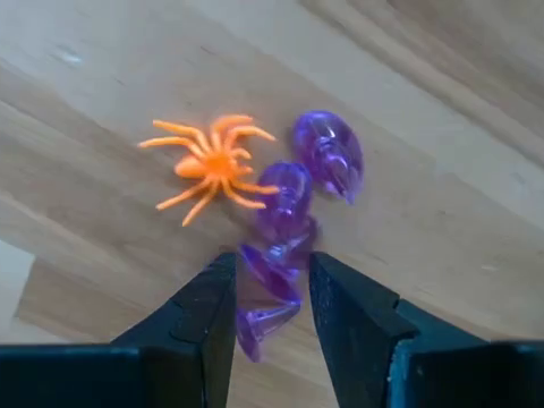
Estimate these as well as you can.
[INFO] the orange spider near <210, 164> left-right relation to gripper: left
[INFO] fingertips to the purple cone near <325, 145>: 0.039m
